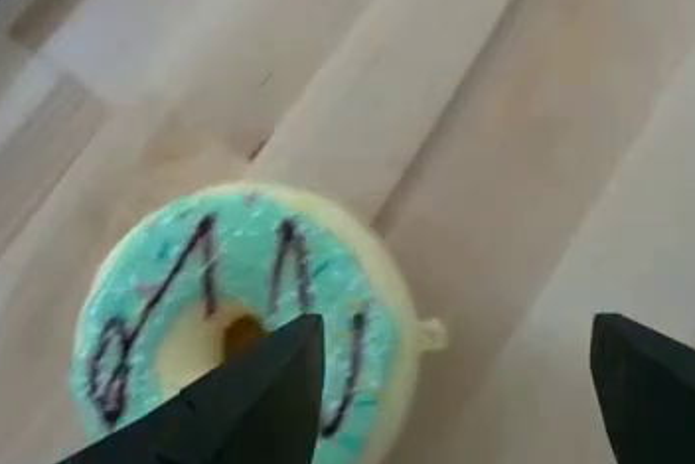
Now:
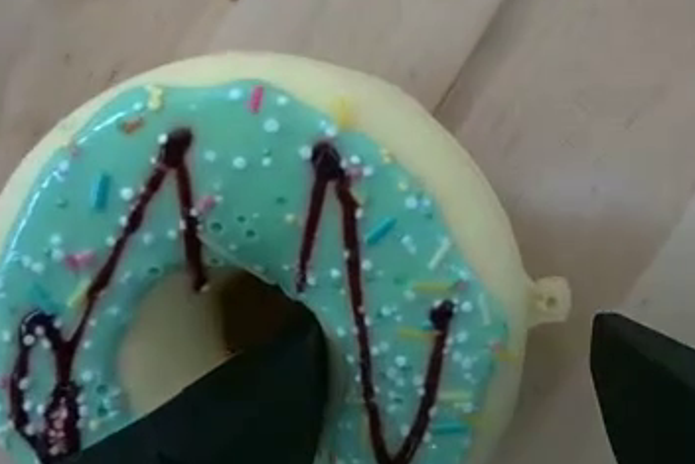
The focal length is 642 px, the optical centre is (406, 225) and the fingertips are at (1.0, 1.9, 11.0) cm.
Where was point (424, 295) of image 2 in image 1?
[346, 307]
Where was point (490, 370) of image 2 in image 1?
[391, 360]
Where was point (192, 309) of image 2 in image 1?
[205, 327]
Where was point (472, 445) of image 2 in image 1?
[380, 415]
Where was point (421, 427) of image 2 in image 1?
[346, 402]
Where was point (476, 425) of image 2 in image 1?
[383, 401]
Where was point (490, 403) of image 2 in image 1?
[393, 386]
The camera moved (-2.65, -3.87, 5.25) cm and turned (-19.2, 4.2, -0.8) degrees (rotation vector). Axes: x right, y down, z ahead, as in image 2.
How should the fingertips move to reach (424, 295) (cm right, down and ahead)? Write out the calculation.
Same point in image 1: (346, 307)
Lens distortion: small
Without the rotation = (346, 307) rotated by (19.2, -4.2, 0.8) degrees = (297, 88)
Shift in y = 88 - 295 = -207 px
Pixels from centre = 88 - 225 = -137 px
Depth = (focal length * move down - pixels from centre * move ahead) / shift = (642 * (-3.87) - (-137) * 5.25) / (-207) = (-2484.54 - (-719.25)) / (-207) = -1765.29 / (-207) = 8.5 cm
Right of the camera = (x - centre x) * depth / focal length = (424 - 406) * 8.5 / 642 = 0.2 cm
Down from the camera = (y - centre y) * depth / focal length = (295 - 225) * 8.5 / 642 = 0.9 cm
Offset = (right, down, depth) - fingertips = (0.2, 0.9, 8.5) - (1.0, 1.9, 11.0) = (-0.8, -1.0, -2.5) cm
If I closed now, would that point be between the fingertips? maybe
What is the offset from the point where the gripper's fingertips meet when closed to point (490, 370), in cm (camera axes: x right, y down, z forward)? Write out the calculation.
Same point in image 1: (391, 360)
Lens distortion: small
Without the rotation = (391, 360) rotated by (19.2, -4.2, 0.8) degrees = (343, 142)
Shift in y = 142 - 370 = -228 px
Pixels from centre = 142 - 225 = -83 px
Depth = (focal length * move down - pixels from centre * move ahead) / shift = (642 * (-3.87) - (-83) * 5.25) / (-228) = (-2484.54 - (-435.75)) / (-228) = -2048.79 / (-228) = 9.0 cm
Right of the camera = (x - centre x) * depth / focal length = (490 - 406) * 9.0 / 642 = 1.2 cm
Down from the camera = (y - centre y) * depth / focal length = (370 - 225) * 9.0 / 642 = 2.0 cm
Offset = (right, down, depth) - fingertips = (1.2, 2.0, 9.0) - (1.0, 1.9, 11.0) = (0.2, 0.1, -2.0) cm
If I closed now, would that point be between the fingertips? yes
